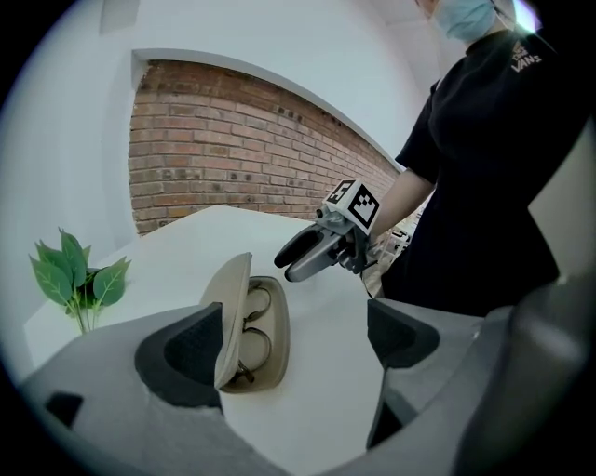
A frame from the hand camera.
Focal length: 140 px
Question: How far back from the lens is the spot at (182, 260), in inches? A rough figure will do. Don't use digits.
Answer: Ten inches

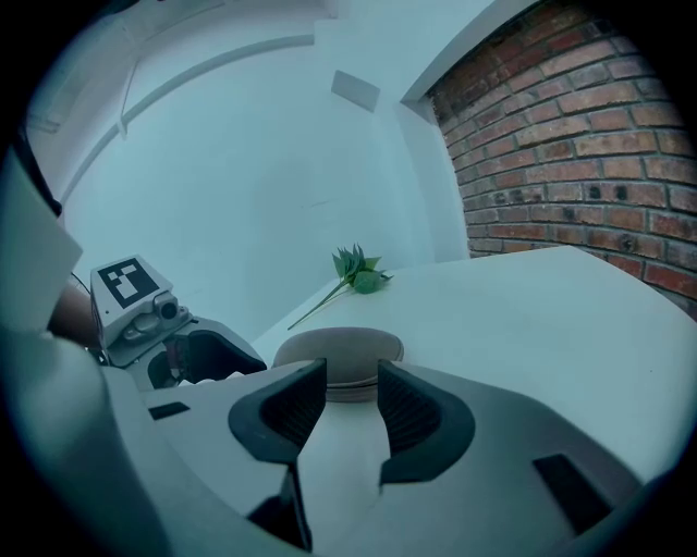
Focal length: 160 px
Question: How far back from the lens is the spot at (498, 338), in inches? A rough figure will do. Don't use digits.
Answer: Six inches

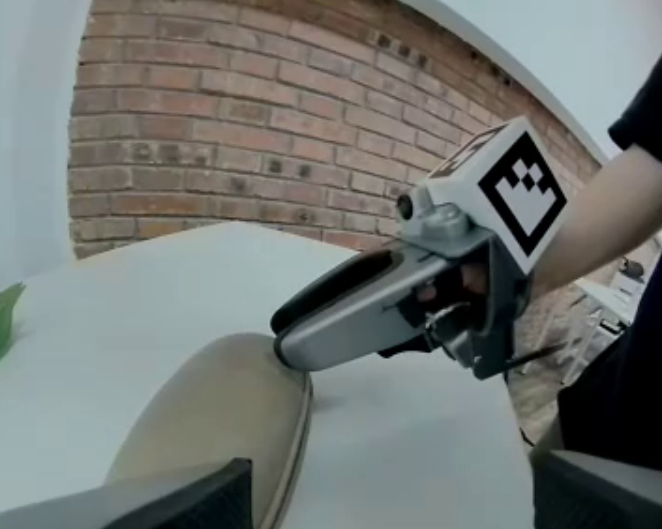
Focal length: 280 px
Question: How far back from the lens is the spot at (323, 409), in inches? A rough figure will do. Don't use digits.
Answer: Eight inches

